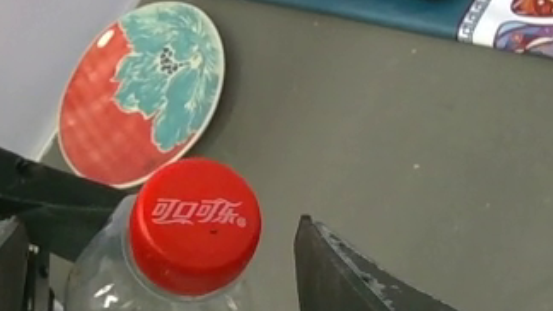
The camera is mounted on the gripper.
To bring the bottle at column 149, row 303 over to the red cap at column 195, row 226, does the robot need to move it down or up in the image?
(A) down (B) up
(B)
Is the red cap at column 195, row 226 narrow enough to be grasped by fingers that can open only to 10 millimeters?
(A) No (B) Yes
(A)
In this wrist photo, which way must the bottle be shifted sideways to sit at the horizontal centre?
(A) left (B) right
(B)
